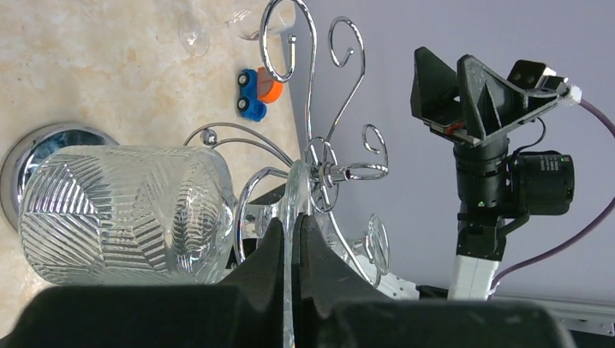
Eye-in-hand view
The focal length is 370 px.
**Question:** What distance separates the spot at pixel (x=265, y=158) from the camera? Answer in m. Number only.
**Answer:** 0.779

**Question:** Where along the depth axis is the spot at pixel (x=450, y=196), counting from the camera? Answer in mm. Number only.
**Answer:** 852

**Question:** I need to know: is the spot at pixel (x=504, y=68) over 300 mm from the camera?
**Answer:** yes

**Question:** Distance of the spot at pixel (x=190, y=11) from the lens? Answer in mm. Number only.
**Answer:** 606

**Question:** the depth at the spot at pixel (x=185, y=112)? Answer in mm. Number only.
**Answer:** 586

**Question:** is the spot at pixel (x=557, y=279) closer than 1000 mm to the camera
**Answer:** yes

